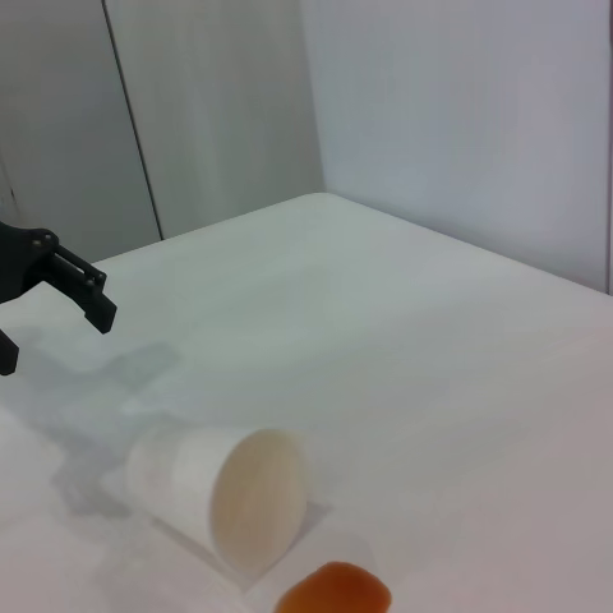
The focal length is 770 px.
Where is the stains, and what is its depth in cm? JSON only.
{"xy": [333, 590], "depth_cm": 37.9}
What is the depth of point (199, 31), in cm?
135.0
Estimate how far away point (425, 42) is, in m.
0.73
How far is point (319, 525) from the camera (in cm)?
43.6
